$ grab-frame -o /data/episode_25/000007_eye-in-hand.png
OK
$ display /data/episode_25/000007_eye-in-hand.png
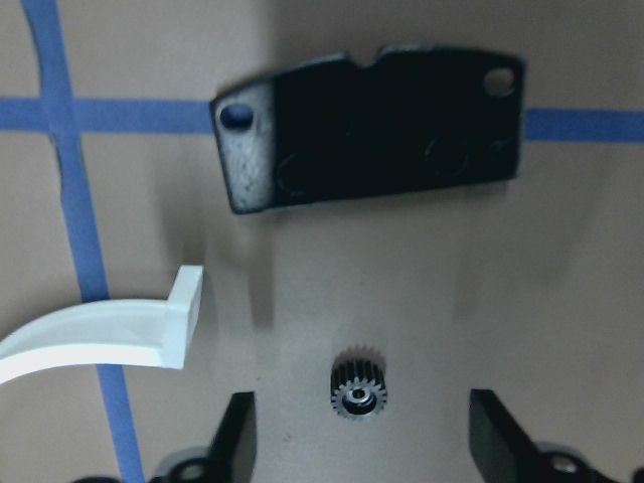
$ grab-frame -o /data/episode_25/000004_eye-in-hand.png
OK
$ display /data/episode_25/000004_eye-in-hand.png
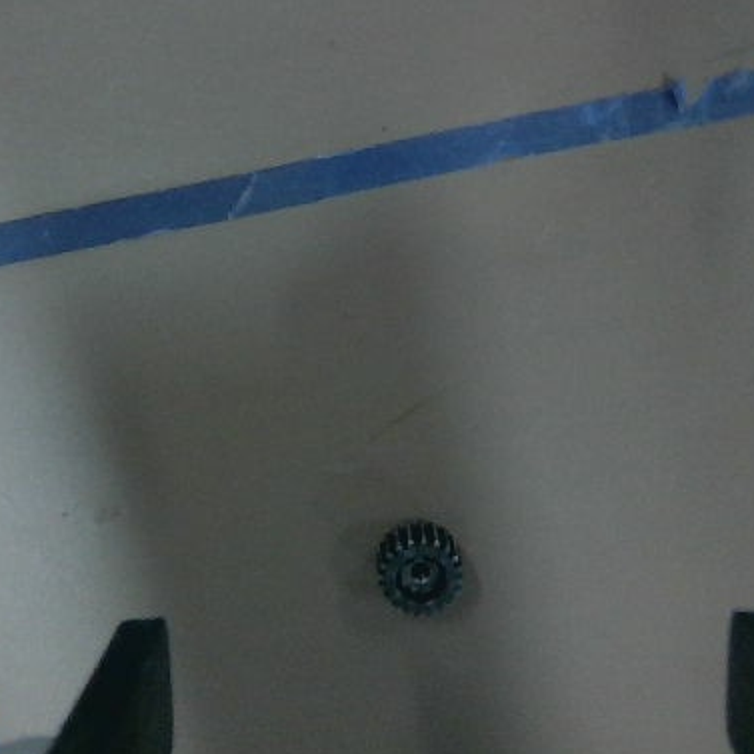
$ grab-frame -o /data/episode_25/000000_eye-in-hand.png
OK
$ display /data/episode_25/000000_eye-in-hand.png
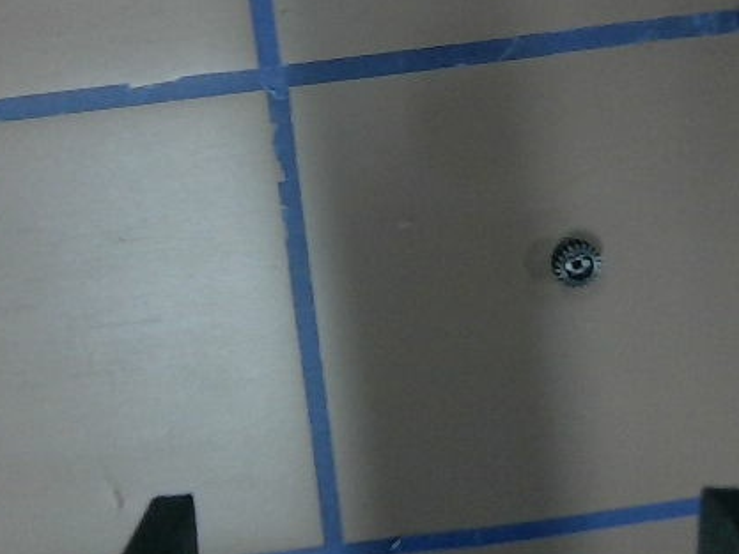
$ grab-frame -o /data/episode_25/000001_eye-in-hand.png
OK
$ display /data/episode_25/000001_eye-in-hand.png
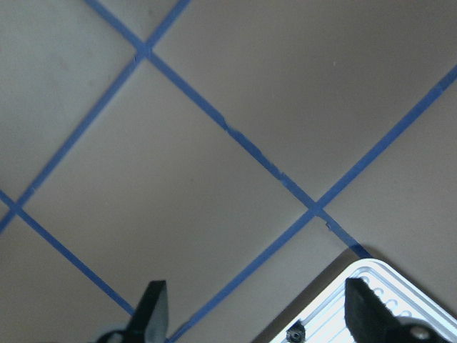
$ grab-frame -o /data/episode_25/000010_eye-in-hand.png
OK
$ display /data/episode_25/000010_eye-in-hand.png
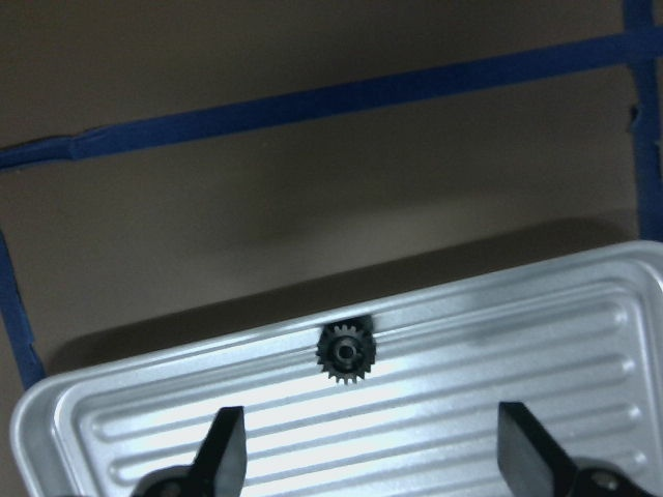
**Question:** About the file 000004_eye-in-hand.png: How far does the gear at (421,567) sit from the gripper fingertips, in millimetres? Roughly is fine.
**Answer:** Roughly 81 millimetres

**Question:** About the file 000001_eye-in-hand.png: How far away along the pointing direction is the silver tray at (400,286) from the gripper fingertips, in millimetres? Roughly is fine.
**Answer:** Roughly 179 millimetres

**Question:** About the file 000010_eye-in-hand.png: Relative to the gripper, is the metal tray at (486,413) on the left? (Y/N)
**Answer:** N

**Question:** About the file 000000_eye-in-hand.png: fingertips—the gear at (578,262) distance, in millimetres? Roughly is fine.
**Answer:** Roughly 243 millimetres

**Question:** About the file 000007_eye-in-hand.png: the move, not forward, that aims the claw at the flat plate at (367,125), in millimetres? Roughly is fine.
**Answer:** Right: 0 millimetres; up: 94 millimetres

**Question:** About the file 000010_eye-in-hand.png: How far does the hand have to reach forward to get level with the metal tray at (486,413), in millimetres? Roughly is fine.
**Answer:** Roughly 25 millimetres

